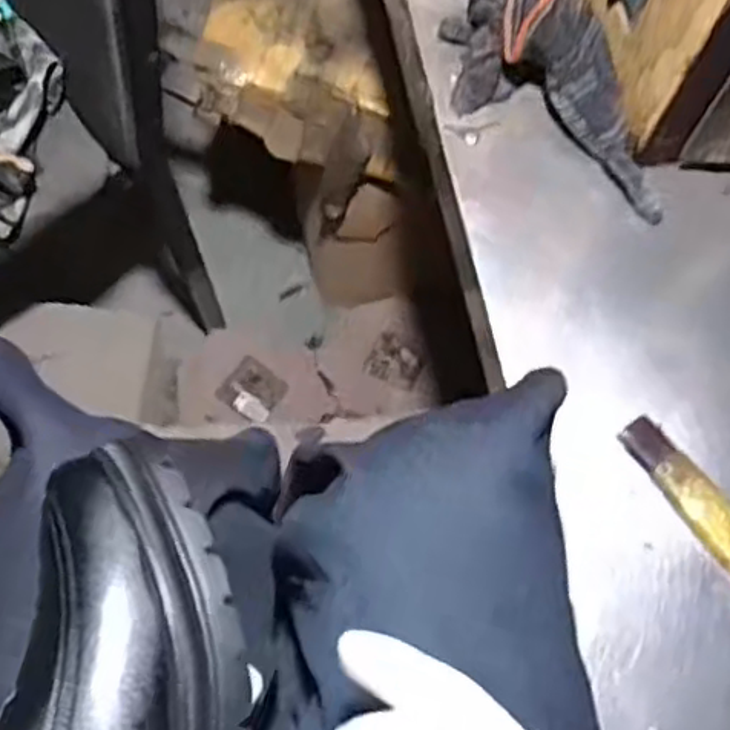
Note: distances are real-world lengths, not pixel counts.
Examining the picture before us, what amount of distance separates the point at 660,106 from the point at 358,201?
0.561m

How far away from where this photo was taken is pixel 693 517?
1.776ft

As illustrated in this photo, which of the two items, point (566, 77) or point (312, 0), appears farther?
point (312, 0)

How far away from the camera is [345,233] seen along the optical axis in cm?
112.2

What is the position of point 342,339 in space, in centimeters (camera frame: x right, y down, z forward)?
(-3.3, -3.6, 132.2)

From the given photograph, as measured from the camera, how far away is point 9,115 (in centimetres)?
88.7

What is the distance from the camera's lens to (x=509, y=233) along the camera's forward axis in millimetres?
621

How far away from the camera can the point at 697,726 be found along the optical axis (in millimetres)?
510

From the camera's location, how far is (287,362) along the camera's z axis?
1.301 meters

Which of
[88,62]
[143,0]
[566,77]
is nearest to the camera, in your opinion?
[566,77]

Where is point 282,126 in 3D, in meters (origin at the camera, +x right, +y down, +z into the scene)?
(-0.093, -0.267, 1.015)

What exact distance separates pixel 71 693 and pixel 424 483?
19.6 centimetres

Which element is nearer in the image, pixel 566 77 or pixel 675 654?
pixel 675 654

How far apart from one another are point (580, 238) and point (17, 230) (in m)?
0.560

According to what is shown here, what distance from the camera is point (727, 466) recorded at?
56.8cm

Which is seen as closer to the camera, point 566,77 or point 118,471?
point 118,471

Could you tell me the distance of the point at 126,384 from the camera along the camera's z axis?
113.0 cm

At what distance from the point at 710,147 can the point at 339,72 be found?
1.573 feet

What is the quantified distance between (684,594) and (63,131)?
76.0 centimetres

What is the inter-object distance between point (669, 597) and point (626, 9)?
0.384m

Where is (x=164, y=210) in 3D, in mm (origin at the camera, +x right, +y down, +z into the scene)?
(-253, -193, 1126)

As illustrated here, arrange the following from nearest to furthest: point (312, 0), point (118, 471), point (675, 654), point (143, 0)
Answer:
point (118, 471), point (675, 654), point (143, 0), point (312, 0)

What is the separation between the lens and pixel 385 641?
1.133 ft
